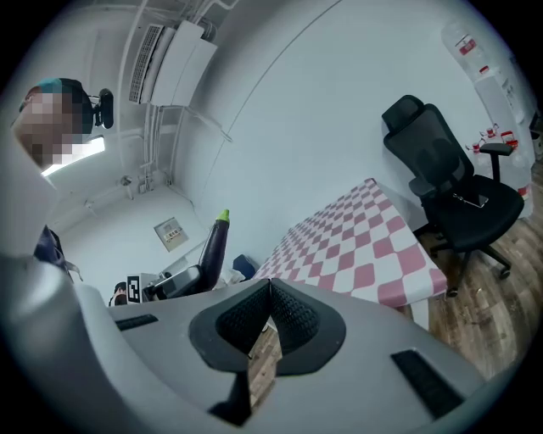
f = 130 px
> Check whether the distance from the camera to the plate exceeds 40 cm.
I can't spot any plate.
> Find the distance between the spot at (x=219, y=225) and the camera.
~23.4 cm
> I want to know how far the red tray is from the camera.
I can't answer that: there isn't a red tray in the photo.
